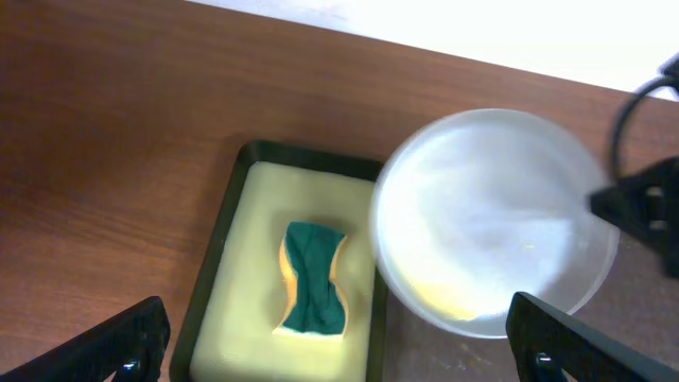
### remaining end effector advance to the sponge @ (316, 311)?
Options: 0.095 m | 0.182 m | 0.050 m | 0.347 m
0.182 m

### How far do I shift left or right to line up with the sponge @ (316, 311)?
Options: 0.023 m right | 0.023 m left
0.023 m left

### In which direction and by how much should the end effector translate sideways to align with the small tray @ (260, 150)?
Options: 0.100 m left | 0.100 m right
0.100 m left

### How far ahead along the tool axis is the small tray @ (260, 150) from the TCP?
Options: 0.337 m | 0.617 m | 1.127 m
0.337 m

